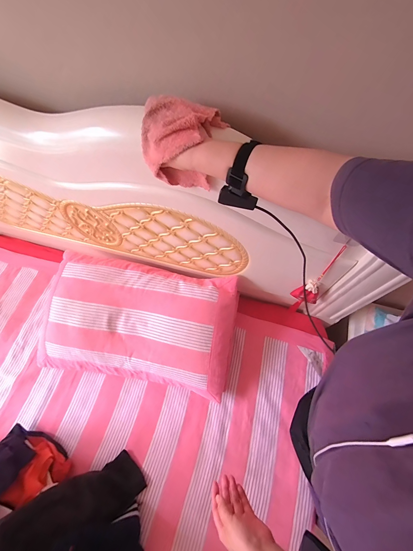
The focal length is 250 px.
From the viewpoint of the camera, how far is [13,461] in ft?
2.338

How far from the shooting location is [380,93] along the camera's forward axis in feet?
0.969

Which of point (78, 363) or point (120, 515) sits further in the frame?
point (78, 363)

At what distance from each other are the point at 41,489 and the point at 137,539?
0.313 meters

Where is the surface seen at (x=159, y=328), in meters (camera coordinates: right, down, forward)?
(-0.153, 0.171, 0.797)

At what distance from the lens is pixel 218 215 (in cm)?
59.0

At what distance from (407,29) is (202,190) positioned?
37.4cm

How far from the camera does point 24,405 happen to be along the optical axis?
84.0cm

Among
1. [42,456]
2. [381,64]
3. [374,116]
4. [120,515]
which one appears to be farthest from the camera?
[42,456]

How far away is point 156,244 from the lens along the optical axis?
0.805 metres

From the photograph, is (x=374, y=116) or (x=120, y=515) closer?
(x=374, y=116)

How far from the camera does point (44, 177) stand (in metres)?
0.641

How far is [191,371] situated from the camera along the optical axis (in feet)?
2.557

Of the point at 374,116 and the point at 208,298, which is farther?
the point at 208,298

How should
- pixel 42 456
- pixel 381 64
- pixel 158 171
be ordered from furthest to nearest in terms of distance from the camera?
pixel 42 456 > pixel 158 171 > pixel 381 64

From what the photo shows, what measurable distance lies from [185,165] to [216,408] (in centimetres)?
76.8

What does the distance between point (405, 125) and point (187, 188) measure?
370mm

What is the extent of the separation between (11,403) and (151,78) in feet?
3.559

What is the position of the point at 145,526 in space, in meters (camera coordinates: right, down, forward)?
(-0.176, 0.729, 0.717)

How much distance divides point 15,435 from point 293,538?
2.884 feet

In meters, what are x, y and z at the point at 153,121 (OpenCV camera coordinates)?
(-0.094, -0.272, 0.437)

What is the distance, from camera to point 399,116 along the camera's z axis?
0.317 metres

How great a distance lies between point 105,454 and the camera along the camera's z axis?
81.0cm
